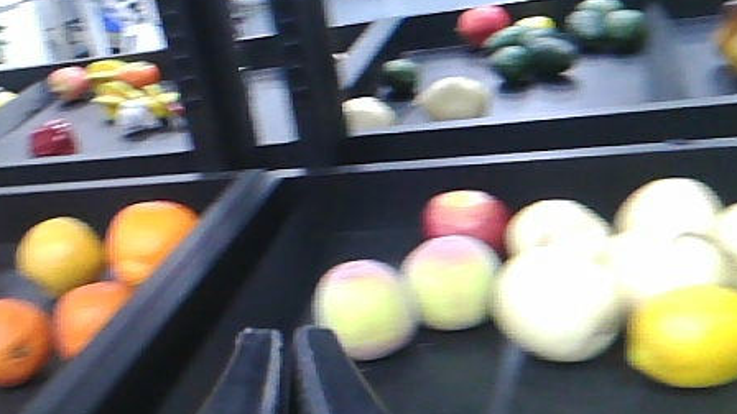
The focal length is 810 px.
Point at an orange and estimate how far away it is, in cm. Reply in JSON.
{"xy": [0, 342], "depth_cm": 68.1}
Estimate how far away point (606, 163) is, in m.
0.776
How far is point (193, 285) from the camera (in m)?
0.677
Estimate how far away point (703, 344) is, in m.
0.525
